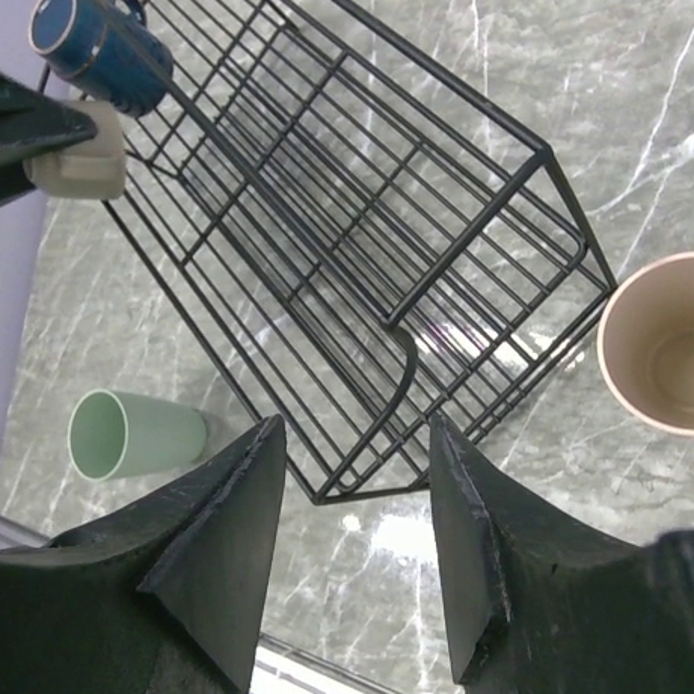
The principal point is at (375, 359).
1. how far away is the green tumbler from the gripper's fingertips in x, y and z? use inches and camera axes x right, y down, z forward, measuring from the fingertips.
(-7.6, 1.3, 13.4)
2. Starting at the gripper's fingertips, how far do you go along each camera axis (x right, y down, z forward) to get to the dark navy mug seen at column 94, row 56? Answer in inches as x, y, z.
(-7.4, -8.9, 10.0)
